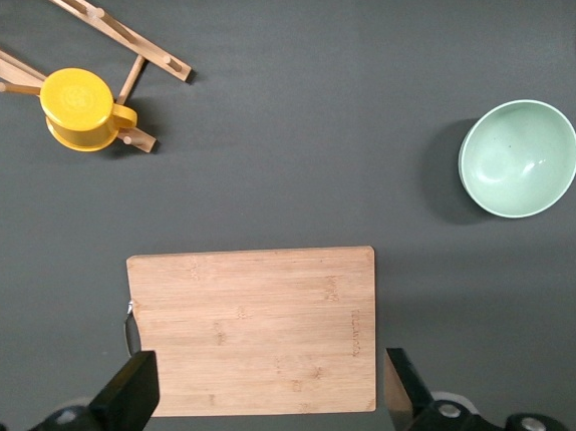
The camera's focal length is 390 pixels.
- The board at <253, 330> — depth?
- 53.0cm.
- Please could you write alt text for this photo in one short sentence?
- Kitchen items on a dark grey surface, seen from above by a gripper's camera.
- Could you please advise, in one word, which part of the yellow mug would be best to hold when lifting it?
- Handle
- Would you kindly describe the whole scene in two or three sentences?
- A wooden cutting board lies on a dark grey surface, with a pale green bowl to the upper right. At the upper left, a yellow mug sits upside down on a peg of a wooden rack. Black gripper fingers reach in from the bottom edge of the photo.
